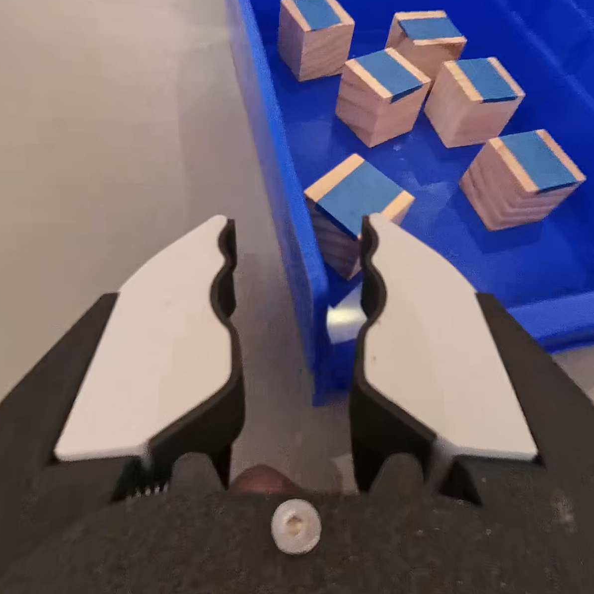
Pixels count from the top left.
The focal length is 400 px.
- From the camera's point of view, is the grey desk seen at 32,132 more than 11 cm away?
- Yes
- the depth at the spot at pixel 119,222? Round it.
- 21 cm
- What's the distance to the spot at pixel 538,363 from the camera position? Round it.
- 8 cm
